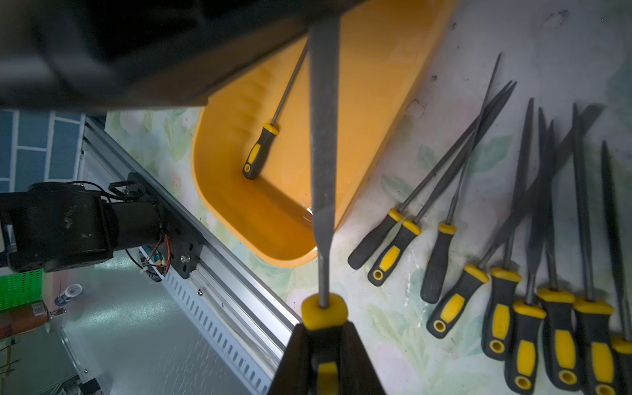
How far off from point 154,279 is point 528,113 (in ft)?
1.630

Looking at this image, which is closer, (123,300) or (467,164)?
(467,164)

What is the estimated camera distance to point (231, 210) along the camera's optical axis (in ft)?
0.685

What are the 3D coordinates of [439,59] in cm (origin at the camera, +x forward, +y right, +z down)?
(17.5, 9.7, -10.5)

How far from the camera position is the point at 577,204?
146 mm

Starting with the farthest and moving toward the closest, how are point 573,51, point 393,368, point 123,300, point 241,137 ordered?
point 123,300, point 241,137, point 393,368, point 573,51

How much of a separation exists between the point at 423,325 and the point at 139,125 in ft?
1.549

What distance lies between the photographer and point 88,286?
477 mm

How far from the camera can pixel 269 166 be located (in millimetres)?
248

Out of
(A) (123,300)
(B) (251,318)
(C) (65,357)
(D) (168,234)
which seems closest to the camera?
(B) (251,318)

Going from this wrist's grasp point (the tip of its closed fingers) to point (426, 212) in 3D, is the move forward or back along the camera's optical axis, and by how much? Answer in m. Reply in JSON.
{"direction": "forward", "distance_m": 0.092}

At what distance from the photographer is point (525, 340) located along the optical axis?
153mm

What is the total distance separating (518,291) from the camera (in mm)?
163

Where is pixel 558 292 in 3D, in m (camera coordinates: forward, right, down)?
(0.148, 0.162, 0.057)

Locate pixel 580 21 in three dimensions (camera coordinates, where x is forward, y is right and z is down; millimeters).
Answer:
(141, 168, -108)

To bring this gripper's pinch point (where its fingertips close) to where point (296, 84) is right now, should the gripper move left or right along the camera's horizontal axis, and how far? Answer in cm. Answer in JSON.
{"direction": "left", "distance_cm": 2.1}

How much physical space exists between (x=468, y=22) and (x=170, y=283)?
45.7cm

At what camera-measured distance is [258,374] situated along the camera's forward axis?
0.910ft

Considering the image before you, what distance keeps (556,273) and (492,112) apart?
0.374ft

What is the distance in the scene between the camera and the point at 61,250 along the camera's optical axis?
226 mm

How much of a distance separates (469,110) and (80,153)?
26.17 inches

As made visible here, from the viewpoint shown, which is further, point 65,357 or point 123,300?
point 65,357

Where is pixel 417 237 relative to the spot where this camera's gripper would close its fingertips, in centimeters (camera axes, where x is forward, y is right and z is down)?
(9.6, 8.6, -2.2)

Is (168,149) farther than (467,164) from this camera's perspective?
Yes

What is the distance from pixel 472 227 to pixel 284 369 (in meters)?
0.171

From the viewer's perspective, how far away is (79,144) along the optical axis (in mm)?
447

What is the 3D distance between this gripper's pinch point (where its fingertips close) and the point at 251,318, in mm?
223
